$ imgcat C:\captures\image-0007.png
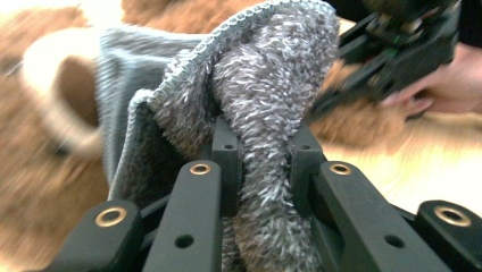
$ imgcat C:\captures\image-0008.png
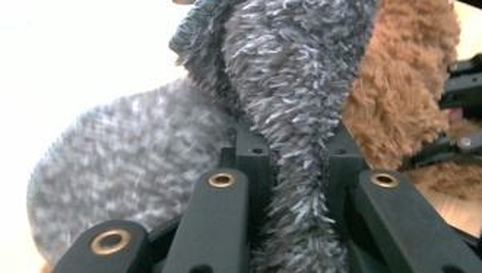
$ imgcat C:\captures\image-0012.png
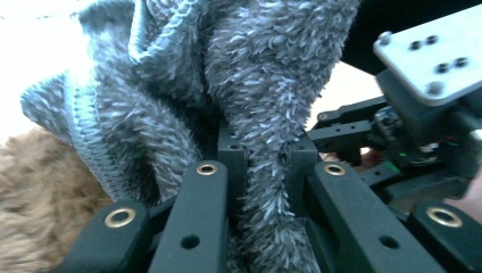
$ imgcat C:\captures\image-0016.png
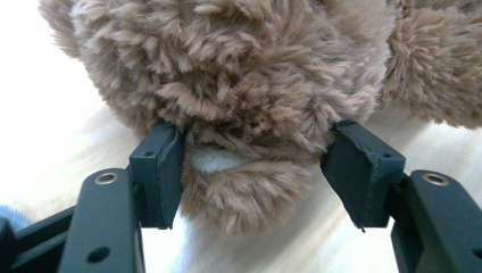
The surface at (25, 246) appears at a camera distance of 63 mm.
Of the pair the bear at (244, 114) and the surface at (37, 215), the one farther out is the surface at (37, 215).
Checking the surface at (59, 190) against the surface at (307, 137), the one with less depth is the surface at (307, 137).
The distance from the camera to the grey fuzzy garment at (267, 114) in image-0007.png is 90 mm.
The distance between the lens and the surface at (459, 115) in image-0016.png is 108 mm.
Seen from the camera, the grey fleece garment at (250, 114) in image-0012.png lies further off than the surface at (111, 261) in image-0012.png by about 43 mm.
